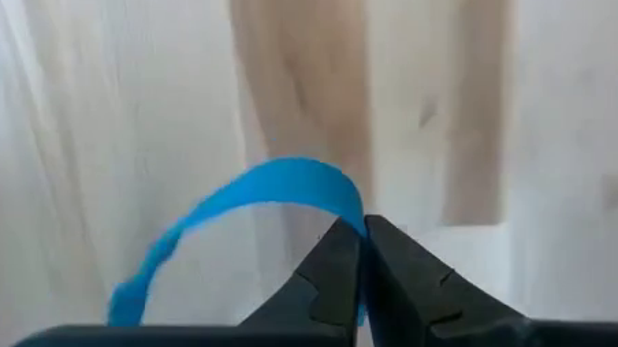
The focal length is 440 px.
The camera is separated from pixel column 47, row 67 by 15.4 centimetres.
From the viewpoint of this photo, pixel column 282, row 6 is 13.9 centimetres away.
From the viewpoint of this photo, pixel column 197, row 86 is 15.0 centimetres away.
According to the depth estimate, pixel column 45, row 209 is 17.1 centimetres from the camera.
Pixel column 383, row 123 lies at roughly 14.7 centimetres from the camera.
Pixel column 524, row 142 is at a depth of 14.3 centimetres.
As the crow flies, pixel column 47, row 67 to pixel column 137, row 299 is 9.3 centimetres.
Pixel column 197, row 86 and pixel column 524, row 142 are 11.1 centimetres apart.
